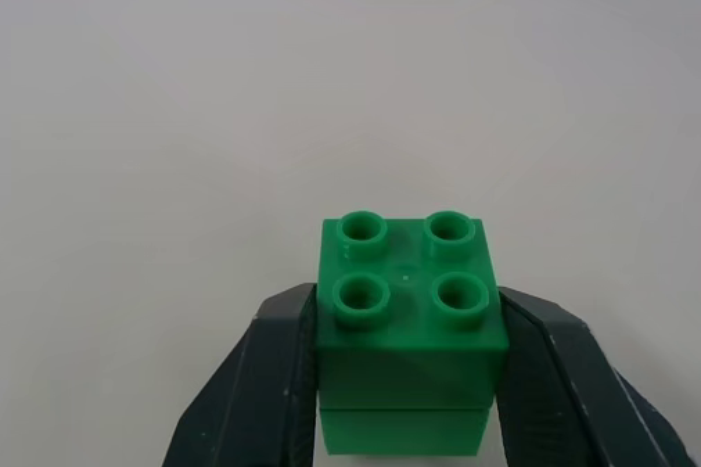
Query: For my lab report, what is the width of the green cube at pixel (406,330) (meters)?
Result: Maybe 0.030 meters.
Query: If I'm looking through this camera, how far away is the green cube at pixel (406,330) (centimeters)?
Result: Maybe 8.7 centimeters.
